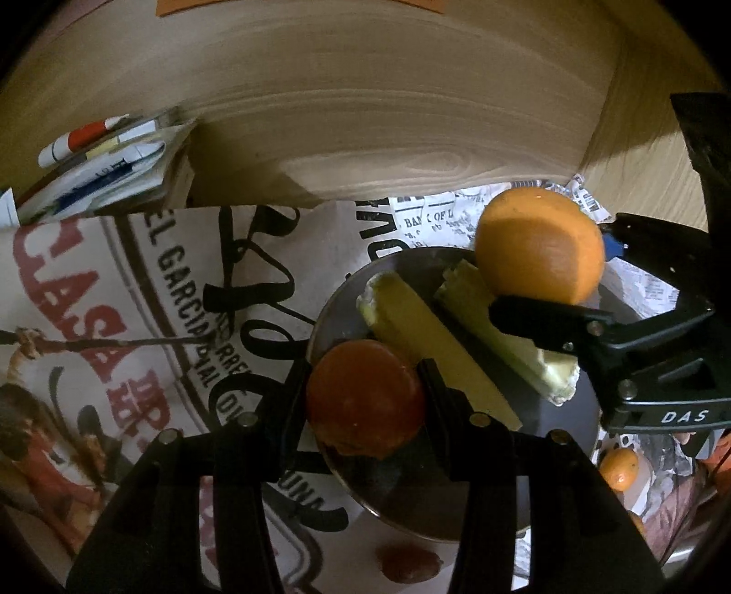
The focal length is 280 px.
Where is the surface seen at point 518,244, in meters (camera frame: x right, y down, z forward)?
(0.061, -0.020, 0.100)

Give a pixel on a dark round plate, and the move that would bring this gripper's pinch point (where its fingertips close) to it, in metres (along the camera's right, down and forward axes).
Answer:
(562,421), offset (0.127, 0.047, 0.003)

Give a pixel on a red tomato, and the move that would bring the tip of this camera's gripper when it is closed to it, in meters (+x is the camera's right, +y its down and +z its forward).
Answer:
(366, 405), offset (0.000, 0.000, -0.048)

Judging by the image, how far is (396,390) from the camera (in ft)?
0.291

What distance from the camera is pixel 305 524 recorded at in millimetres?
101

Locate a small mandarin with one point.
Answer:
(617, 466)

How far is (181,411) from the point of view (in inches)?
4.93

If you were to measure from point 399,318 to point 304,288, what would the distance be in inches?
3.53

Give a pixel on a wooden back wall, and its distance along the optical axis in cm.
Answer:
(366, 114), 18.8 cm

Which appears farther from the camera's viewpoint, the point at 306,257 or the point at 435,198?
the point at 435,198

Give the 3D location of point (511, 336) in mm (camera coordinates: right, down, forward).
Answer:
(83, 24, 144)

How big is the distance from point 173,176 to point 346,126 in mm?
136

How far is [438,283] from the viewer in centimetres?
18.5

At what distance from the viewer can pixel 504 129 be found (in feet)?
0.778

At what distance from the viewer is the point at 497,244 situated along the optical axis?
108mm

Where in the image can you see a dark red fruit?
[409,564]

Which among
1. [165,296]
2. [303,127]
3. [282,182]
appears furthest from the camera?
[282,182]

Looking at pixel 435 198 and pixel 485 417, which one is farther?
pixel 435 198

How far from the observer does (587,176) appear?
309 millimetres

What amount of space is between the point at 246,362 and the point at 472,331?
0.139 metres

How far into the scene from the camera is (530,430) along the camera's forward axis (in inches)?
5.29

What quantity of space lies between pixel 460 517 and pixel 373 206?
0.239 meters

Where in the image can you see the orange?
(539, 247)
